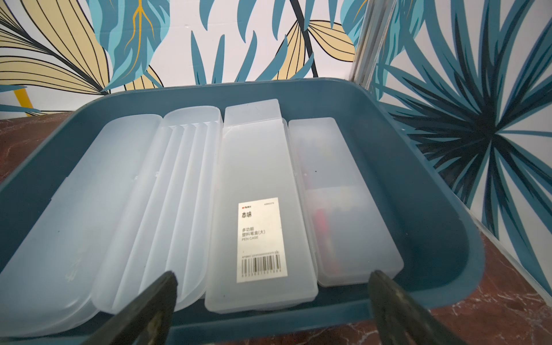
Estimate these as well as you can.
1. The blue plastic tray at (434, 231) is to the right of the end effector, true?
Yes.
2. How far is the white paper label in front of your fingers, counting only the gripper's forward direction? Answer in a sentence.
The approach-axis offset between the TCP and the white paper label is 3.2 cm.
3. What forward advance puts the fingertips level with the blue plastic tray? Answer in a sentence.
The approach-axis offset between the TCP and the blue plastic tray is 5.0 cm.
4. Check whether the end effector's approach axis comes within 3.3 cm of the white paper label.
Yes.
